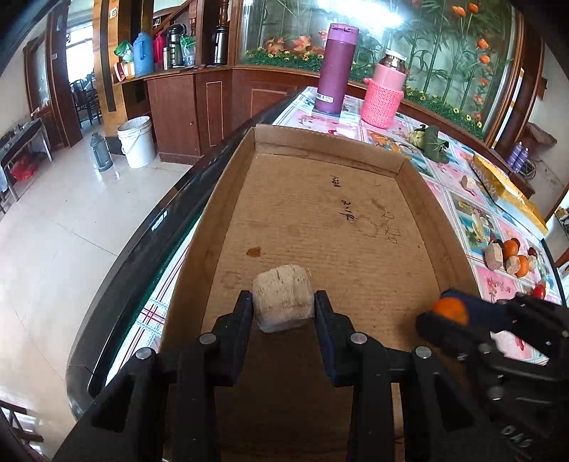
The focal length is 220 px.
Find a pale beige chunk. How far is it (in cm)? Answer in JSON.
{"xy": [283, 295], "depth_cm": 10.7}
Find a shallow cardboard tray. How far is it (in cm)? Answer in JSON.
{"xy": [348, 210], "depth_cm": 20.7}
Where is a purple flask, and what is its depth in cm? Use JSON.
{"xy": [326, 84], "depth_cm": 37.2}
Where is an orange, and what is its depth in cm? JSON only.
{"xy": [451, 308], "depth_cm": 10.3}
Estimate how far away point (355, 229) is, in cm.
19.1
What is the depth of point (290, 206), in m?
0.20
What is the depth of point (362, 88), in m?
0.97
